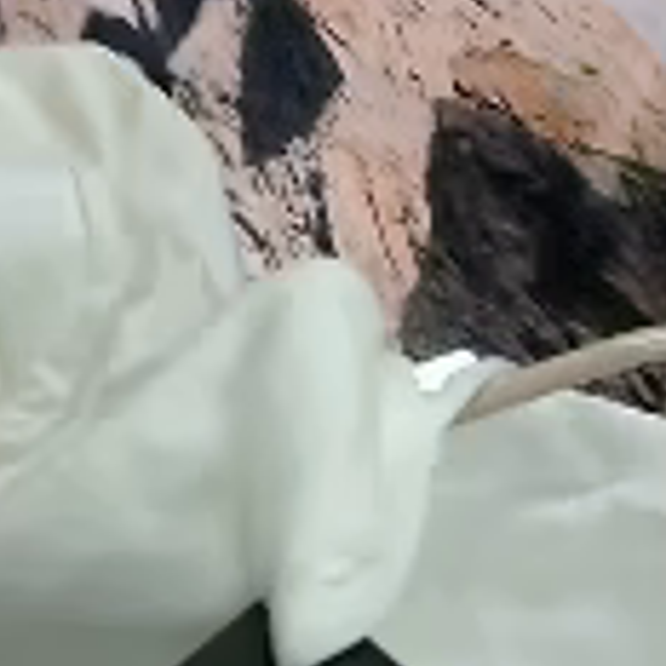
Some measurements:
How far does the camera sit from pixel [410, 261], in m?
0.757 m.
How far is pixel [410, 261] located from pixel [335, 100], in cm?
11.1 cm.
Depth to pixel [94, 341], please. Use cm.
65.4 cm.
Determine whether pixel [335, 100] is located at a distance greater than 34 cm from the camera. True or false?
True.
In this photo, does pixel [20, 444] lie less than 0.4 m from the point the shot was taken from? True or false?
False.
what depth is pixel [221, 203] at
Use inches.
29.3 in.
